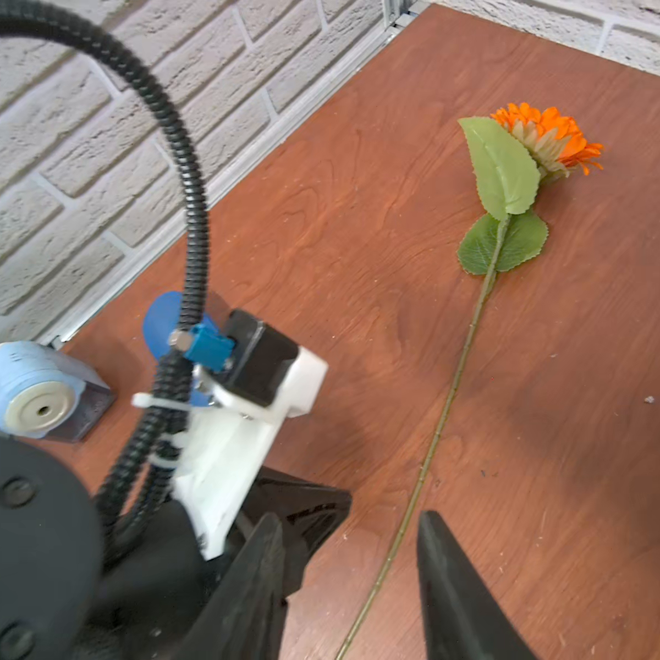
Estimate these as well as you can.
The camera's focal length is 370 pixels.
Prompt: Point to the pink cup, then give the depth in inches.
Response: Not found

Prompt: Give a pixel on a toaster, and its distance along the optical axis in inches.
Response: Can't see any toaster

